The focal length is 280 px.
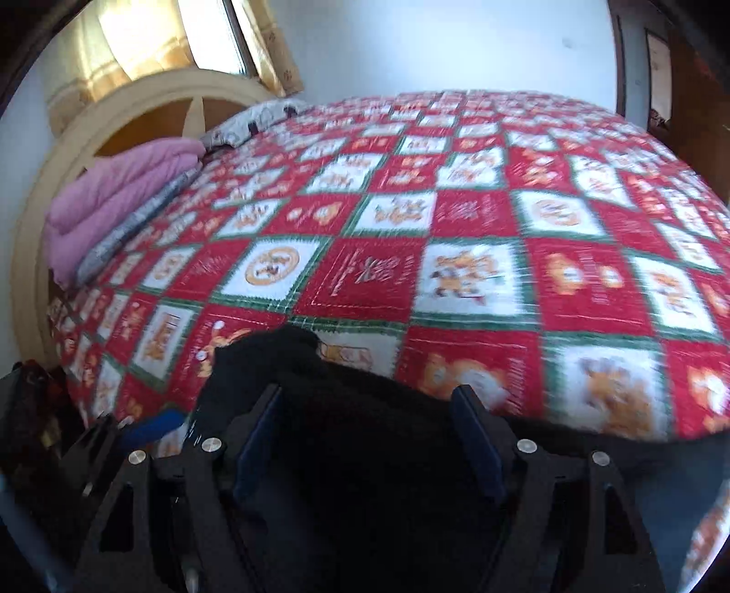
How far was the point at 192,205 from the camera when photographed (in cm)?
45.9

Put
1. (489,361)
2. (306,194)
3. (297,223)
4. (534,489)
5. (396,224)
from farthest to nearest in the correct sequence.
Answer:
(306,194), (297,223), (396,224), (489,361), (534,489)

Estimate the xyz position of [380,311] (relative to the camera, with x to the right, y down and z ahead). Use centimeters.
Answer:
(0.8, -0.1, 18.8)

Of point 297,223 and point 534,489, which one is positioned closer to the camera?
point 534,489

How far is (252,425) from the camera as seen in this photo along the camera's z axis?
82 millimetres

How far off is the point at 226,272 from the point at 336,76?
2258 mm

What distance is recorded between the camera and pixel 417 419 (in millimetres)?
121

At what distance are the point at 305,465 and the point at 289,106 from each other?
1.412 m

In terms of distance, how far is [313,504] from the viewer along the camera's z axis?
0.327 feet

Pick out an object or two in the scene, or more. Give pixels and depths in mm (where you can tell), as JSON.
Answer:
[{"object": "black pants", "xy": [365, 433], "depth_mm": 116}, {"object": "cream headboard", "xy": [136, 114]}, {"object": "curtained window", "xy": [182, 36]}, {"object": "bedspread", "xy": [456, 227], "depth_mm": 234}, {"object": "folded pink quilt", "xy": [114, 195]}]

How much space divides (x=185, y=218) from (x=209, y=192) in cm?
12.0

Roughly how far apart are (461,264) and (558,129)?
0.516 meters

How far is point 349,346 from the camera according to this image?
176 mm

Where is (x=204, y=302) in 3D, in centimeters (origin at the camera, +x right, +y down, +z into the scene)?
(-15.4, -1.1, 23.3)

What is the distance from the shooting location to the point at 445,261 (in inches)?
8.13

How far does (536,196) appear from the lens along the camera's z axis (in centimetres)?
23.8

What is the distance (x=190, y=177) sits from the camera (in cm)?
62.8
